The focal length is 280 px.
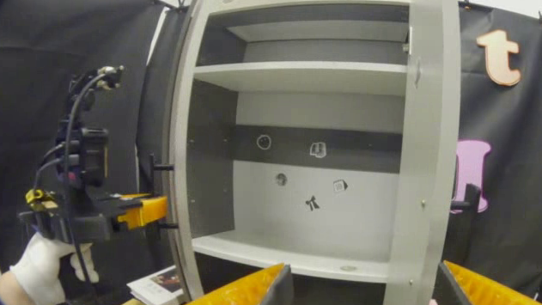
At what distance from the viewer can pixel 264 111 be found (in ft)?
2.021

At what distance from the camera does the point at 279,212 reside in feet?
2.022

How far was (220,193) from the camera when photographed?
0.614 meters

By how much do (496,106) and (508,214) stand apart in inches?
13.37

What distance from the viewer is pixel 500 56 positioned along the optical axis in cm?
48.6

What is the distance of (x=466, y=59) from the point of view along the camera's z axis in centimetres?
52.1

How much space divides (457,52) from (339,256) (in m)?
0.471

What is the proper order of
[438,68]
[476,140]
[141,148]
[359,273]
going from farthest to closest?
[141,148], [476,140], [359,273], [438,68]

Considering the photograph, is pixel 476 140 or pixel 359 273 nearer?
pixel 359 273

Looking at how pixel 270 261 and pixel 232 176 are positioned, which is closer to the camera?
pixel 270 261

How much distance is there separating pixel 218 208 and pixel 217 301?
0.520m

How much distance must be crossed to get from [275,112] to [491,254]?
721 mm

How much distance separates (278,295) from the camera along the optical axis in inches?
4.57

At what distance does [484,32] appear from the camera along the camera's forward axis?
0.498 m

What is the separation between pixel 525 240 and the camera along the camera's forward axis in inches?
18.96

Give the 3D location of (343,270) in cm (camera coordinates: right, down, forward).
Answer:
(10.6, 21.9, 40.1)

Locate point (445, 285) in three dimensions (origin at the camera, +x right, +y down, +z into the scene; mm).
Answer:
(81, 77, 101)

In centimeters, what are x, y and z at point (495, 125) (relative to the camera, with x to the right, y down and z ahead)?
(54.1, -8.7, 50.8)

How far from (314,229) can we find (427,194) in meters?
0.463

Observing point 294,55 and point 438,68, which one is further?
point 294,55

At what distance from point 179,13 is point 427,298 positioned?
103.5 cm

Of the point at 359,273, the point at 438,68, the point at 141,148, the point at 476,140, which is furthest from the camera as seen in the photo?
the point at 141,148

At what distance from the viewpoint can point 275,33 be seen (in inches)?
20.35
